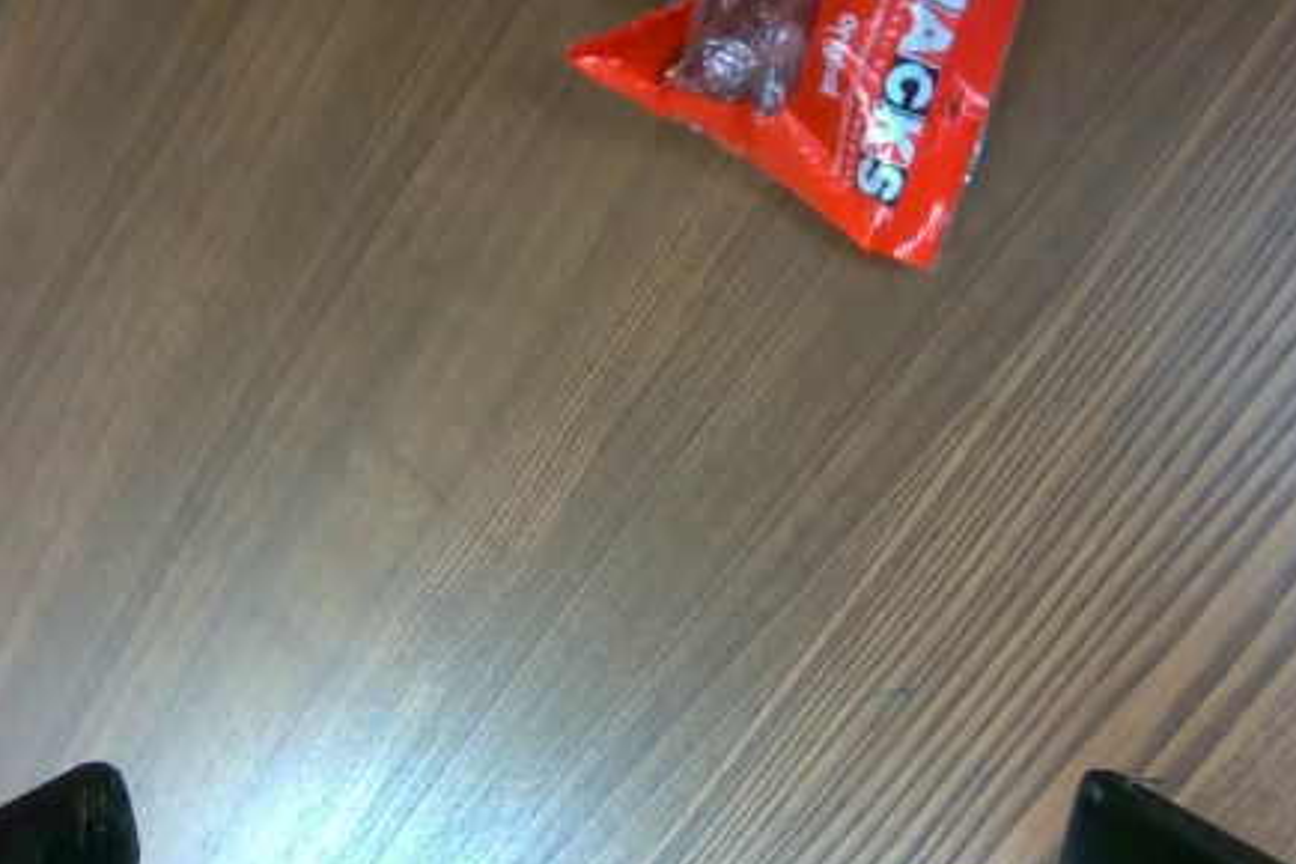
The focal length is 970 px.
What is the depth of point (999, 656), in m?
0.383
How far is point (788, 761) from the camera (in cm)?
40.8
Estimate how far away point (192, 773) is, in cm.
48.9
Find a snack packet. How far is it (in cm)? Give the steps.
Position in the image: (823, 55)
Edge pixels: (670, 3), (986, 109)
Apparent span = √((986 - 670)² + (109 - 3)²) = 333 px
True span ≈ 12.3 cm
Distance from the camera = focal length × true span / apparent span = 970 × 12.3 / 333 = 35.8 cm
